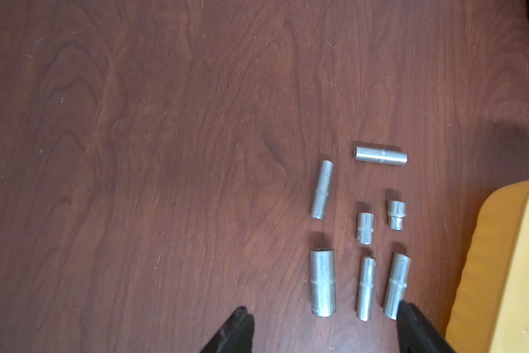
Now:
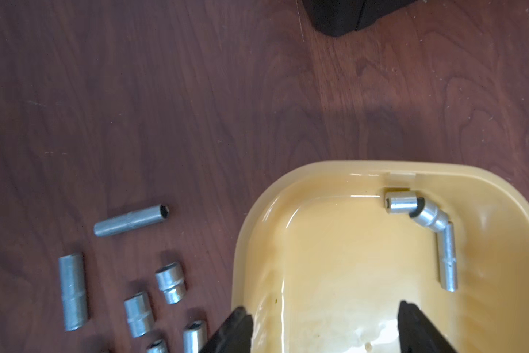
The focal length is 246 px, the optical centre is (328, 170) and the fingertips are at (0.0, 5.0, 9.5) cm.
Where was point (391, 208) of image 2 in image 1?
out of view
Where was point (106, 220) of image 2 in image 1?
[362, 148]
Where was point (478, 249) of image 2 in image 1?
out of view
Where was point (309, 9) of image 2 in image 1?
out of view
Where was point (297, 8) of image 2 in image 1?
[527, 55]
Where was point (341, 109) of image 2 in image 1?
out of view
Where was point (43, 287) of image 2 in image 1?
[294, 178]
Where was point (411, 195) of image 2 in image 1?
out of view
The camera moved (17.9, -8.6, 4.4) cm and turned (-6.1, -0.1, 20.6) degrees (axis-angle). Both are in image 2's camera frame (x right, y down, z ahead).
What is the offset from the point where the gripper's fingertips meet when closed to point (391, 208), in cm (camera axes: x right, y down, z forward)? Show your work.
Same point in image 1: out of view, so can't triangulate
Depth: about 17.8 cm
Right of the camera: about 4.6 cm
Down from the camera: about 2.5 cm
From the fingertips = (right, down, depth) - fingertips = (4.6, 2.5, 17.8) - (0.0, 5.0, 9.5) = (4.6, -2.5, 8.3) cm
Between the fingers? no
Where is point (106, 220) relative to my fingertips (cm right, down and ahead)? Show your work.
Same point in image 1: (362, 148)
Lens distortion: small
Without the rotation = (362, 148) rotated by (6.1, 0.1, -20.6) degrees = (348, 111)
Shift in x = 348 - 106 = 242 px
Pixels from centre = 348 - 328 = 20 px
Depth = (focal length * move right - pixels from centre * move ahead) / shift = (246 * 17.9 - 20 * 4.4) / 242 = (4403.4 - 88) / 242 = 4315.4 / 242 = 17.8 cm
Right of the camera: about -16.2 cm
Down from the camera: about 3.3 cm
From the fingertips = (right, down, depth) - fingertips = (-16.2, 3.3, 17.8) - (0.0, 5.0, 9.5) = (-16.2, -1.7, 8.3) cm
Between the fingers? no
